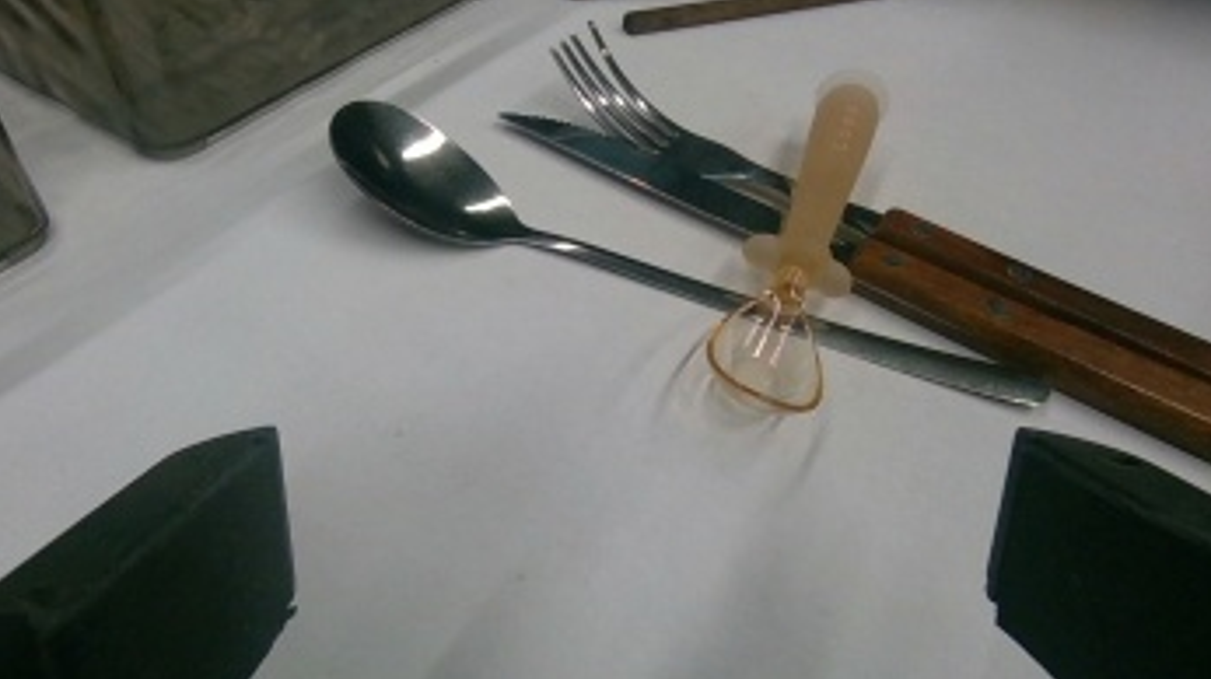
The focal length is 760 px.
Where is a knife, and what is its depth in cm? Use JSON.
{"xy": [1139, 369], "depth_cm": 17.7}
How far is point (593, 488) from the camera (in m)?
0.15
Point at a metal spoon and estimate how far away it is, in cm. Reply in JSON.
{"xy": [404, 159], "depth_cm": 18.6}
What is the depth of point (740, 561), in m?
0.15
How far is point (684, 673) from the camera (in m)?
0.13
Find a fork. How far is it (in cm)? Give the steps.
Pixel: (610, 96)
Endpoints: (562, 46), (734, 184)
Apparent size = sqrt((734 - 562)^2 + (184 - 46)^2) = 221 px
Physical size ≈ 6.8 cm
Distance from the camera = focal length * physical size / apparent size = 760 * 6.8 / 221 = 23.4 cm
